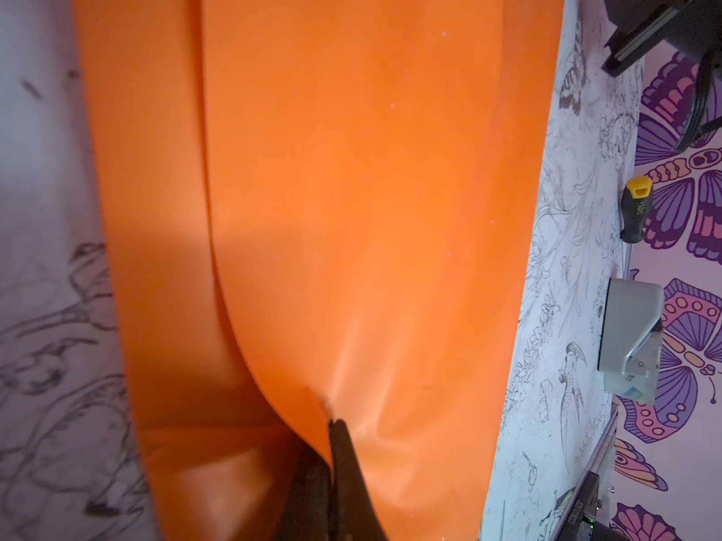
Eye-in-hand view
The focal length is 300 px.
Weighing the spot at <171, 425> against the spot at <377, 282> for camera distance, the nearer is the spot at <171, 425>.
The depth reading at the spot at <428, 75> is 10.3 cm.
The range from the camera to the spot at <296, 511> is 6.1 cm.
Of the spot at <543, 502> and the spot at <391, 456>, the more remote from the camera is the spot at <543, 502>.
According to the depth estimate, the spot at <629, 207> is 43.9 cm from the camera.
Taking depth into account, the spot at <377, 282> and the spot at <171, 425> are 6.5 cm apart.
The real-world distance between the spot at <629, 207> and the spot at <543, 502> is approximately 35.6 cm.
